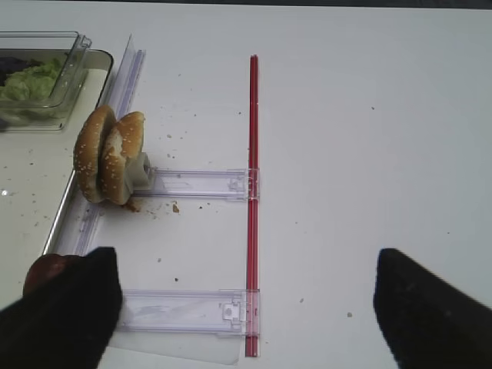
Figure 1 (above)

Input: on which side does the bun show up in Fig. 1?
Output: left
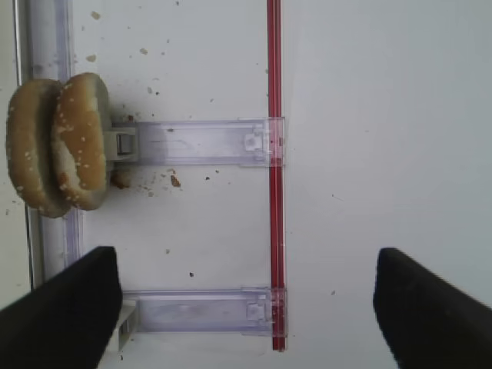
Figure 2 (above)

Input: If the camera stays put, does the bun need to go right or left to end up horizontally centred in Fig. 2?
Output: right
